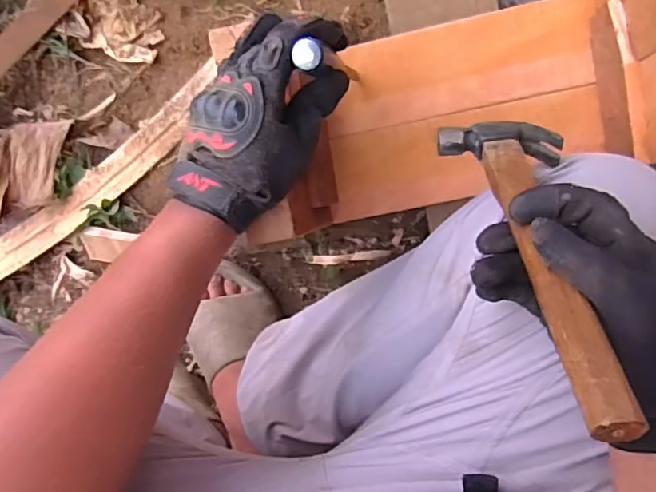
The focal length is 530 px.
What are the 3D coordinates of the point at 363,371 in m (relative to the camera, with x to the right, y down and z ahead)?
(0.036, 0.121, 0.506)

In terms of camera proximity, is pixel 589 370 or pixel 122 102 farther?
pixel 122 102

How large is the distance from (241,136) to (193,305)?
12.1 centimetres

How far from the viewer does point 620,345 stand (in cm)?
27.8

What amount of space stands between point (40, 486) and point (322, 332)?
12.60 inches

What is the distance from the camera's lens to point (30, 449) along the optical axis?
0.937ft

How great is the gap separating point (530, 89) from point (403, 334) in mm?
296

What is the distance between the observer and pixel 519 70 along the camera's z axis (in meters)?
0.546

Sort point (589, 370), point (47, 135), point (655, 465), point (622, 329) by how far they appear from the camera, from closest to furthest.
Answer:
point (589, 370)
point (622, 329)
point (655, 465)
point (47, 135)

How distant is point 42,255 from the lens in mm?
796

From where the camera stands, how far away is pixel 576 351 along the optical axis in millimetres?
262

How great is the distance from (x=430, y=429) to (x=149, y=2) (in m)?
0.713

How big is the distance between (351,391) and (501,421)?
17.1 centimetres

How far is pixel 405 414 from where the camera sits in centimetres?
43.5

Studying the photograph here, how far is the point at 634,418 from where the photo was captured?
0.751ft

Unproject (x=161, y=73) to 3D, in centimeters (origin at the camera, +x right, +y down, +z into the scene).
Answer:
(-23.7, -24.7, 79.5)

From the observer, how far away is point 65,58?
0.823 meters

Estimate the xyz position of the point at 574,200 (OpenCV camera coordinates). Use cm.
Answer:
(15.5, -2.8, 32.3)

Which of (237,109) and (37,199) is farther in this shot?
(37,199)

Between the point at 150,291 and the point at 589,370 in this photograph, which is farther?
the point at 150,291

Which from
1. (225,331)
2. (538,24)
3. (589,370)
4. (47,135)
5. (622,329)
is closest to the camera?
(589,370)

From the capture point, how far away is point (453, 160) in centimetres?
57.6

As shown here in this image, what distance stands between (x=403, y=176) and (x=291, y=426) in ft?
0.971
